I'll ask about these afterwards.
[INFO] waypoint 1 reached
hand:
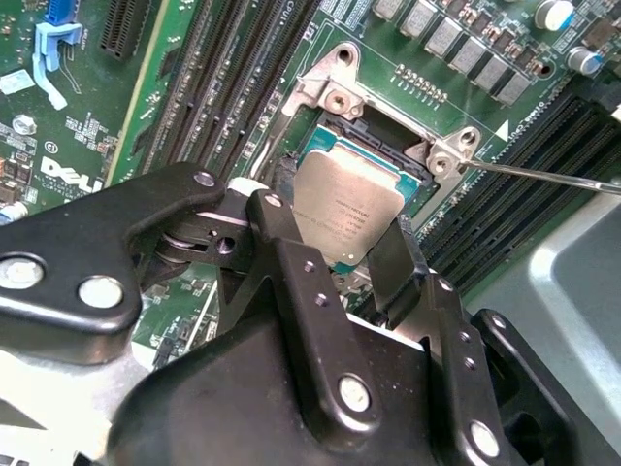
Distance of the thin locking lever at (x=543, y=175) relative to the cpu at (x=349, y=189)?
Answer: 6.2 cm
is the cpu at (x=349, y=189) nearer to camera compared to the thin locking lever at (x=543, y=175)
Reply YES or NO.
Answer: NO
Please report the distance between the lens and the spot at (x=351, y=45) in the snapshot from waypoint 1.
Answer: 12.7 cm
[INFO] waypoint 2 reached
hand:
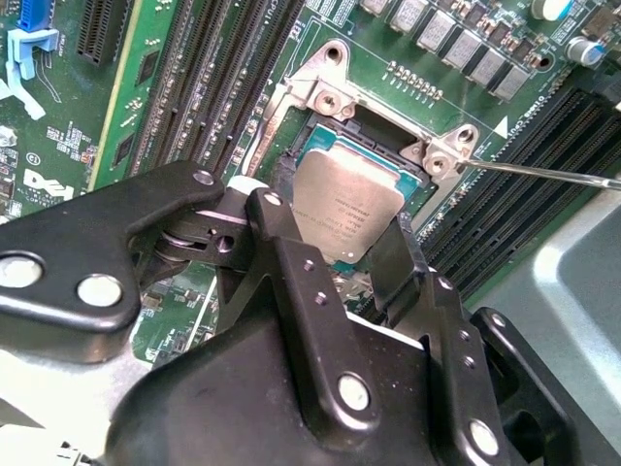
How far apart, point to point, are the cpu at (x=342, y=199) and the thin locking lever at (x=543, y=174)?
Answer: 6.5 cm
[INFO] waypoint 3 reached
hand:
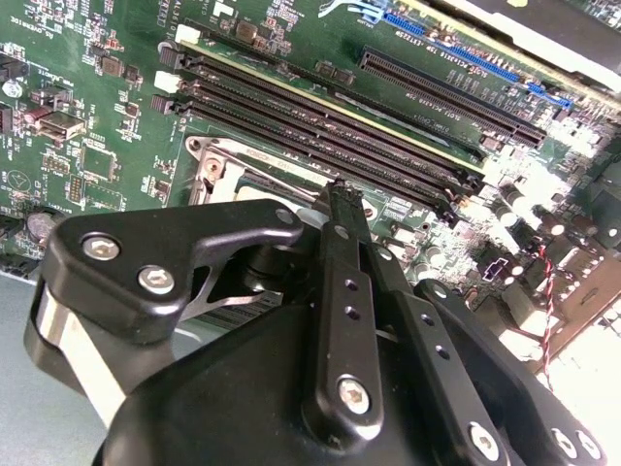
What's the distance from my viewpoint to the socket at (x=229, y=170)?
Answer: 18.6 cm
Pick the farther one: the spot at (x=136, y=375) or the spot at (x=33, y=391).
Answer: the spot at (x=33, y=391)
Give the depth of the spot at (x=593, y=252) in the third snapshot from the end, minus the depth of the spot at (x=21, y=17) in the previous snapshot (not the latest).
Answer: 4.7 cm
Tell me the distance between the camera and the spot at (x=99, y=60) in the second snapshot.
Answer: 11.5 cm
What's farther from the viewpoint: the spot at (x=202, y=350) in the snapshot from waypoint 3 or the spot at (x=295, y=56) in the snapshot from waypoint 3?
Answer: the spot at (x=295, y=56) in the snapshot from waypoint 3
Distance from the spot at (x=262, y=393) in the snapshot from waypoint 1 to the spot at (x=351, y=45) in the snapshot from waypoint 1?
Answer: 11.2 cm
